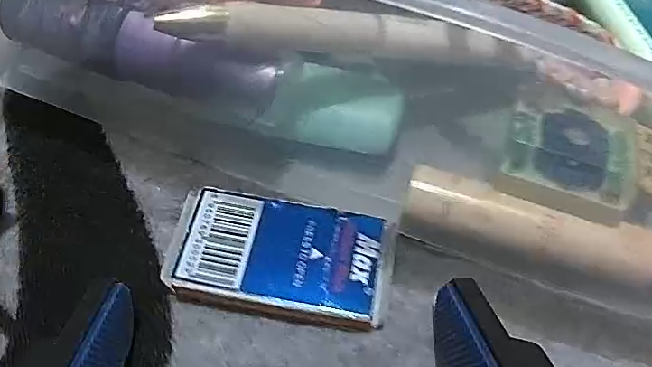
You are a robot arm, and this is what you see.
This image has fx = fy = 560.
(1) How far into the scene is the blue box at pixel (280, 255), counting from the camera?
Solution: 12.6cm
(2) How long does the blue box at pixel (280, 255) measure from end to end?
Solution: 5.0cm
